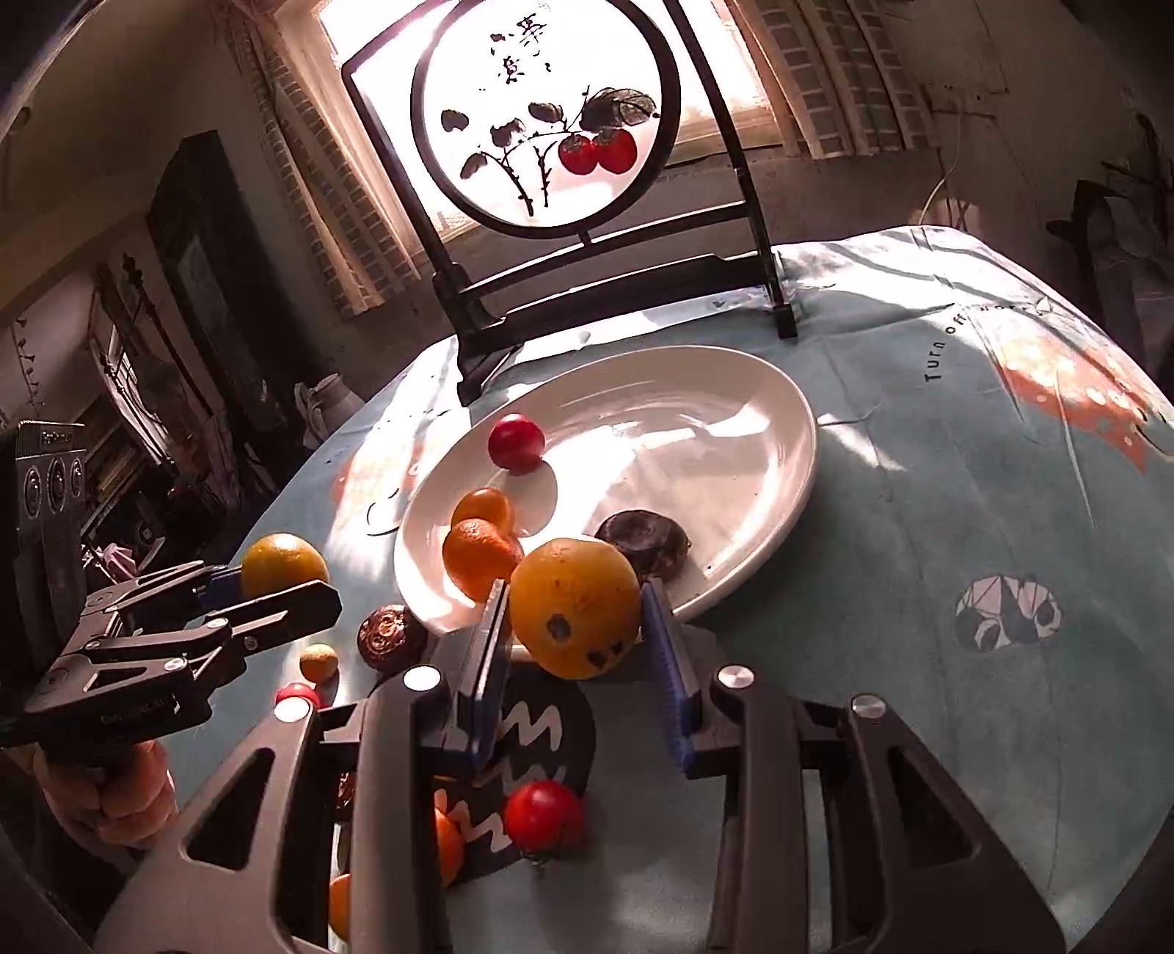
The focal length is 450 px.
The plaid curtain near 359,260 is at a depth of 41.2 in.
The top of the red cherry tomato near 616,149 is 8.0 in above the table.
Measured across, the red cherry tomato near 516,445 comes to 1.6 in.
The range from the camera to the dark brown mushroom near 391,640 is 8.8 in.
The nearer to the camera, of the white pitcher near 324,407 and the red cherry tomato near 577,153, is the red cherry tomato.
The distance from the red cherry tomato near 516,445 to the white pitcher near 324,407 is 36.2 in.
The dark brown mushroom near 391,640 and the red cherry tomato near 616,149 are 16.8 in apart.
